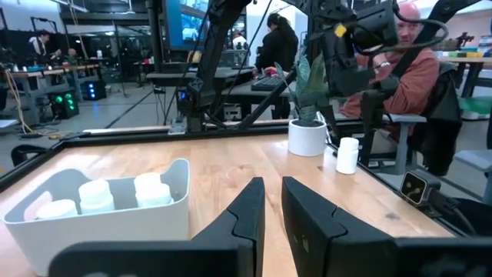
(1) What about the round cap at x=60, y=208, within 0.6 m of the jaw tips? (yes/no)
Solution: Yes
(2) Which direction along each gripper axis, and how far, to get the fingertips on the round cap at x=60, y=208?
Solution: Left 0.231 m, then down 0.118 m, then forward 0.148 m
